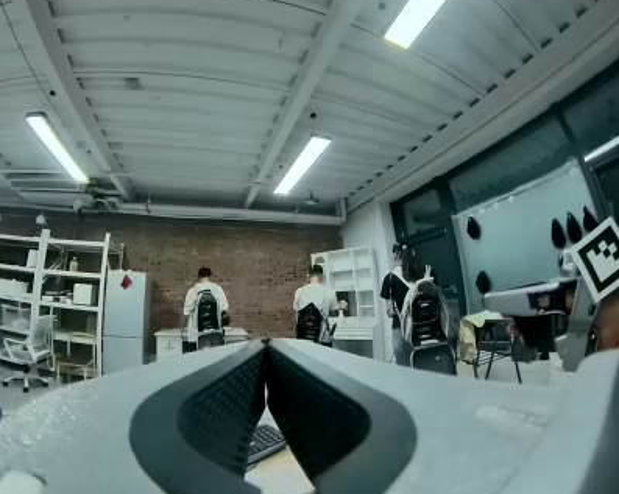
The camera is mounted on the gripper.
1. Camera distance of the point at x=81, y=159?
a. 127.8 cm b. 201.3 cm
b.
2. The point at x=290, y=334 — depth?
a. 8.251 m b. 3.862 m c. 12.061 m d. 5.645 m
b.
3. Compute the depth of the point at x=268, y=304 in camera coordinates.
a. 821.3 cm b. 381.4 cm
b.
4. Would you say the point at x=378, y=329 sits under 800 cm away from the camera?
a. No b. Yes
b.
